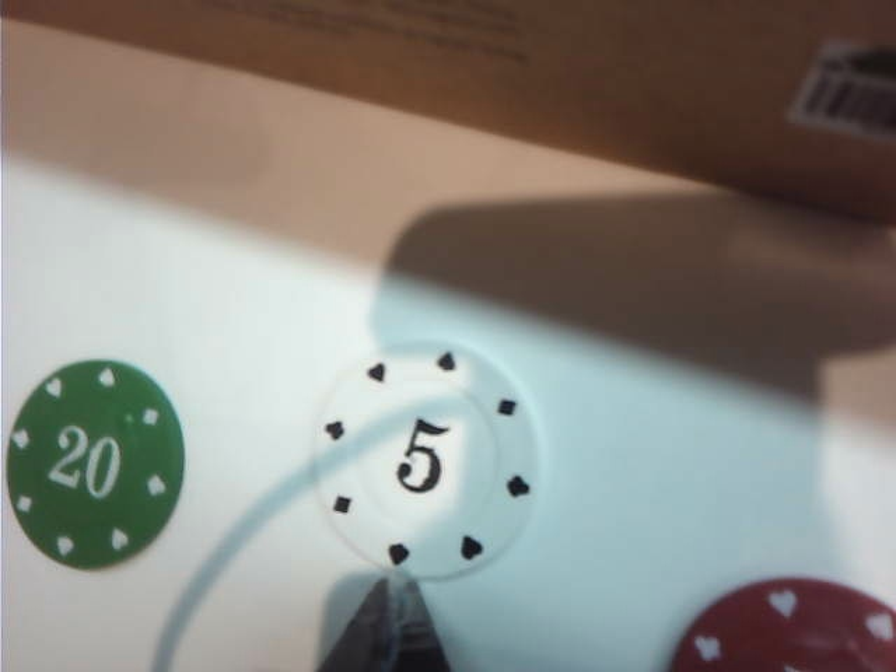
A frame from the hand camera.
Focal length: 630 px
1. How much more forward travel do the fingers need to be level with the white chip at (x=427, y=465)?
Something like 1.7 cm.
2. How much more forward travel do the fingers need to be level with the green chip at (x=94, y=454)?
Something like 2.8 cm.
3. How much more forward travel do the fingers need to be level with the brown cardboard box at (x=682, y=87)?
Something like 1.7 cm.
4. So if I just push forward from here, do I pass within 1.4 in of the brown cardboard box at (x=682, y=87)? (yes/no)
no
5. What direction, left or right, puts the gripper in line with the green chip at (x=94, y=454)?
Left for the green chip at (x=94, y=454).
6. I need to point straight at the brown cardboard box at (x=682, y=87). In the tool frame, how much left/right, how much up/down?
It's 3.5 cm to the right and 6.7 cm up in the gripper's frame.
